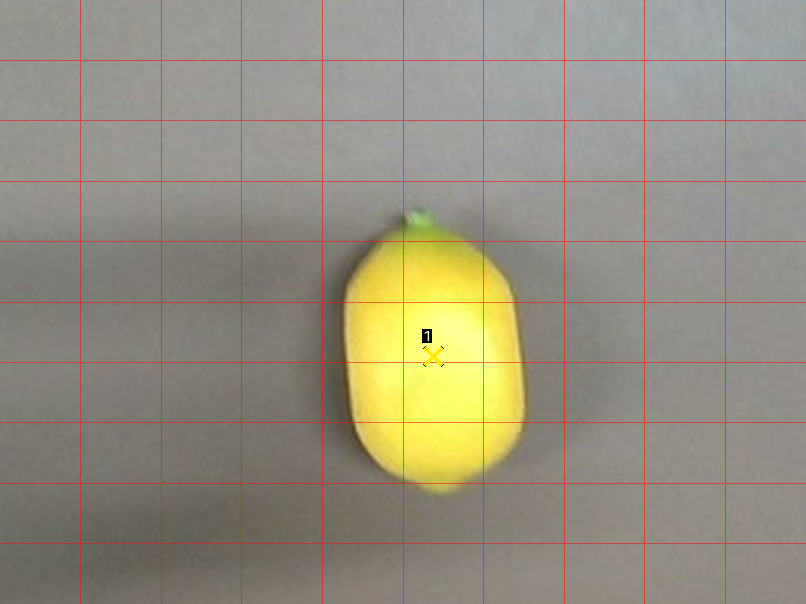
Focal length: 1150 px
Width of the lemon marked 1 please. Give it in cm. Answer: 5.7 cm
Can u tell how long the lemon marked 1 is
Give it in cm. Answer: 9.4 cm
